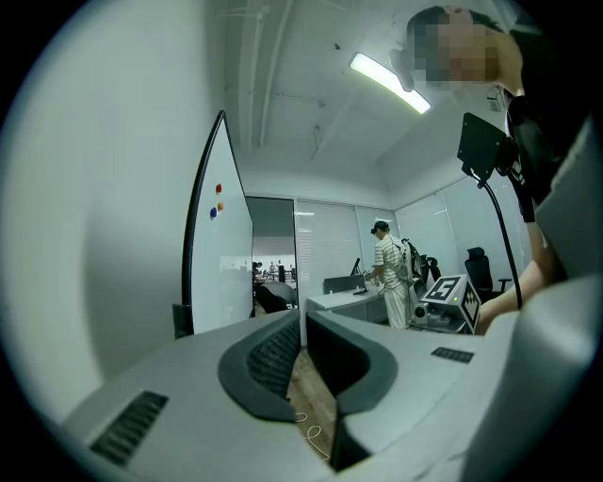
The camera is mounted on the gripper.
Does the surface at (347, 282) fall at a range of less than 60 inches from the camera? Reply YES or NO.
NO
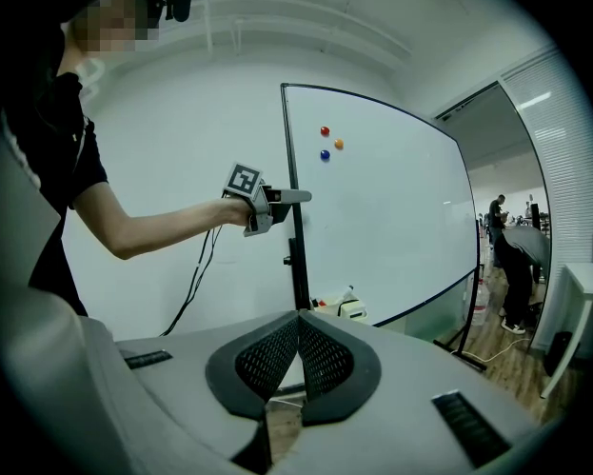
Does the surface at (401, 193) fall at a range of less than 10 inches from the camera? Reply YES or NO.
NO
